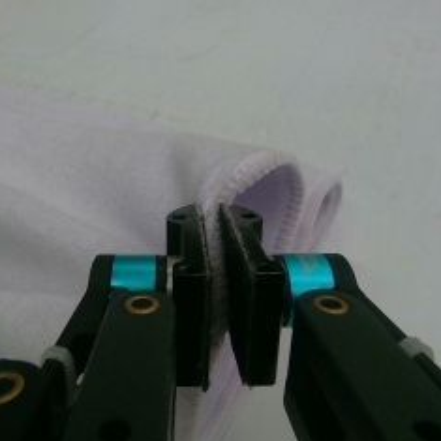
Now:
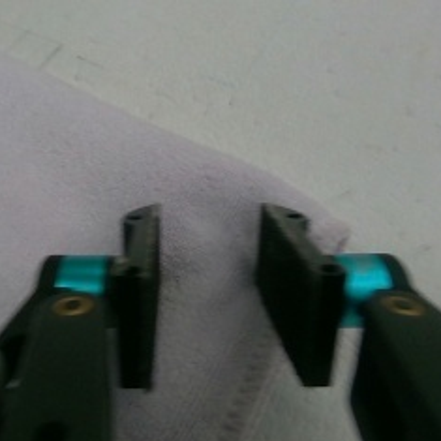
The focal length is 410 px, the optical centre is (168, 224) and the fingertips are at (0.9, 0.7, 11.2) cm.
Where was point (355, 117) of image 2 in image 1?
[345, 133]
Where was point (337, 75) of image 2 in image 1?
[333, 112]
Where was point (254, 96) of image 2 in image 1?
[281, 128]
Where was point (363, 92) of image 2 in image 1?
[348, 119]
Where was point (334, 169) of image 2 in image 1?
[335, 162]
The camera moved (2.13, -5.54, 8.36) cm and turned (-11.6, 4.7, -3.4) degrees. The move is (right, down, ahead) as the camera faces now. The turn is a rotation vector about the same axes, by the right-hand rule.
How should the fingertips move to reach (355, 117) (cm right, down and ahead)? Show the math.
In image 1: (345, 133)
Lens distortion: small
Corrected for the turn = (345, 133) rotated by (11.6, -4.7, 3.4) degrees = (324, 56)
Shift in y = 56 - 117 = -61 px
Pixels from centre = 56 - 224 = -168 px
Depth = (focal length * move down - pixels from centre * move ahead) / shift = (410 * (-5.54) - (-168) * 8.36) / (-61) = (-2271.4 - (-1404.48)) / (-61) = -866.92 / (-61) = 14.2 cm
Right of the camera = (x - centre x) * depth / focal length = (355 - 168) * 14.2 / 410 = 6.5 cm
Down from the camera = (y - centre y) * depth / focal length = (117 - 224) * 14.2 / 410 = -3.7 cm
From the fingertips = (right, down, depth) - fingertips = (6.5, -3.7, 14.2) - (0.9, 0.7, 11.2) = (5.6, -4.4, 3.0) cm
Between the fingers? no
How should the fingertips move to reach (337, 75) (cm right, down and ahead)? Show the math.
In image 1: (333, 112)
Lens distortion: small
Corrected for the turn = (333, 112) rotated by (11.6, -4.7, 3.4) degrees = (315, 31)
Shift in y = 31 - 75 = -44 px
Pixels from centre = 31 - 224 = -193 px
Depth = (focal length * move down - pixels from centre * move ahead) / shift = (410 * (-5.54) - (-193) * 8.36) / (-44) = (-2271.4 - (-1613.48)) / (-44) = -657.92 / (-44) = 15.0 cm
Right of the camera = (x - centre x) * depth / focal length = (337 - 168) * 15.0 / 410 = 6.2 cm
Down from the camera = (y - centre y) * depth / focal length = (75 - 224) * 15.0 / 410 = -5.5 cm
From the fingertips = (right, down, depth) - fingertips = (6.2, -5.5, 15.0) - (0.9, 0.7, 11.2) = (5.3, -6.2, 3.8) cm
Between the fingers? no
